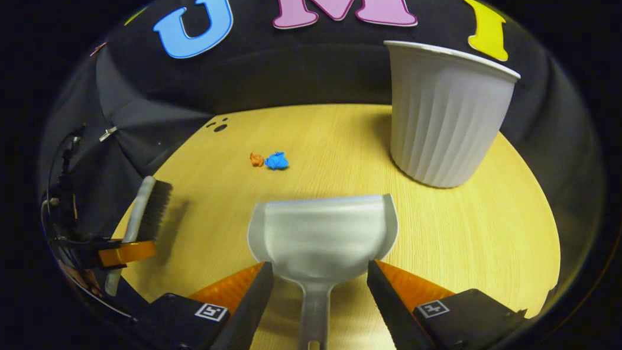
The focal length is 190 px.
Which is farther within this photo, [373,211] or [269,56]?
[269,56]

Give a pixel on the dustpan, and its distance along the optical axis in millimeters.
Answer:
[323, 232], 242 millimeters

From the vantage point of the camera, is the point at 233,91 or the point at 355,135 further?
the point at 233,91

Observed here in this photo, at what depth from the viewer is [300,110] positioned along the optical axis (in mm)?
599

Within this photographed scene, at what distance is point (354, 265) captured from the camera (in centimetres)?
20.1

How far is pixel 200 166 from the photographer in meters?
0.445

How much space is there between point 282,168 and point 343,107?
13.54 inches

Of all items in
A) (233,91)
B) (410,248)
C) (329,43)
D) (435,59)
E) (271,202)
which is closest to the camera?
(435,59)

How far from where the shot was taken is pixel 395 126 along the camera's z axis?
0.907 feet

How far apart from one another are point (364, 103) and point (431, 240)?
50.6cm

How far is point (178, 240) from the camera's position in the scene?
272 millimetres

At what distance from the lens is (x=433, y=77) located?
15.4 centimetres

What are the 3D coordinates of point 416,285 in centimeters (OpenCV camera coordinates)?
(6.8, 8.0, 8.8)

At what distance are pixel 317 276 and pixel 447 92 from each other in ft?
0.958

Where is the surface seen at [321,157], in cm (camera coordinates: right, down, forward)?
(2.1, -4.0, 37.9)

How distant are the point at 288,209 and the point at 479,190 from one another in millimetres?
339

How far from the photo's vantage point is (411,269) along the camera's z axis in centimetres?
18.0

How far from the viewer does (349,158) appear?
0.363 metres
